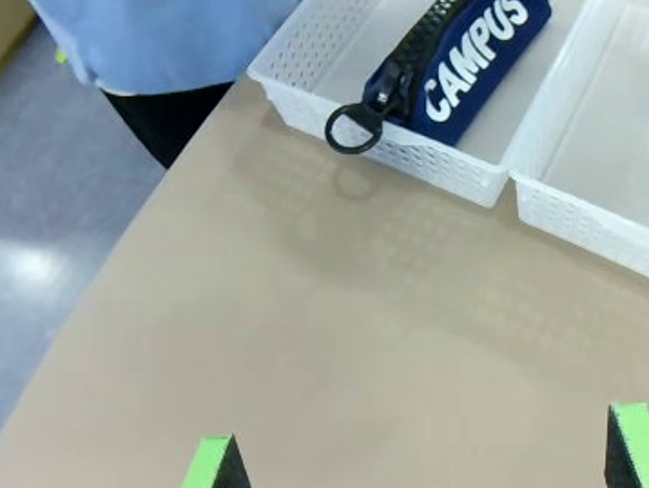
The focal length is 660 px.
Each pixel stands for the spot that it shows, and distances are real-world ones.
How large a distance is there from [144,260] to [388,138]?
22.4cm

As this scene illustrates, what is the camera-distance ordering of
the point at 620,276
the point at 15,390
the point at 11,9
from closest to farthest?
the point at 620,276, the point at 15,390, the point at 11,9

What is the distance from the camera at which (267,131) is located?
559 millimetres

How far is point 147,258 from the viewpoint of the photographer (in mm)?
527

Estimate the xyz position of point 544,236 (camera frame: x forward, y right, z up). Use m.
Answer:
(0.471, 0.164, 0.006)

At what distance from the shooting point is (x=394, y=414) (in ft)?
1.435

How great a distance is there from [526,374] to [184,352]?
0.251m

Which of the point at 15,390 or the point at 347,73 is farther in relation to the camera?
the point at 15,390

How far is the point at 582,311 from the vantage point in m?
0.441

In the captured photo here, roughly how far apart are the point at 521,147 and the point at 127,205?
1464mm

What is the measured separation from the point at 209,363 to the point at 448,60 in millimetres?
294

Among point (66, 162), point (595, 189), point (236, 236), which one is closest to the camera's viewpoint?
point (595, 189)

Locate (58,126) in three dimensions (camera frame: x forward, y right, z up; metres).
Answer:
(1.908, -0.825, 0.363)

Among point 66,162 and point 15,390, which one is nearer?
point 15,390

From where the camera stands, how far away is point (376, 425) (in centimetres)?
43.7

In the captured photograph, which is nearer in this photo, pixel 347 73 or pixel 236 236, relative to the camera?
pixel 236 236

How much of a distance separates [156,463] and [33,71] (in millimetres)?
1963

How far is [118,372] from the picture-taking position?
48.9 centimetres

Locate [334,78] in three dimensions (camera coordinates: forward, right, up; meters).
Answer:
(0.565, 0.008, 0.144)

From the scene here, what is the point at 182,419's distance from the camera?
464 millimetres

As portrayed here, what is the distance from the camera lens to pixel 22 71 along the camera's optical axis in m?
2.063

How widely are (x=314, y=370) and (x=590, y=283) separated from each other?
20.9 centimetres

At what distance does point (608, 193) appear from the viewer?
47.3cm
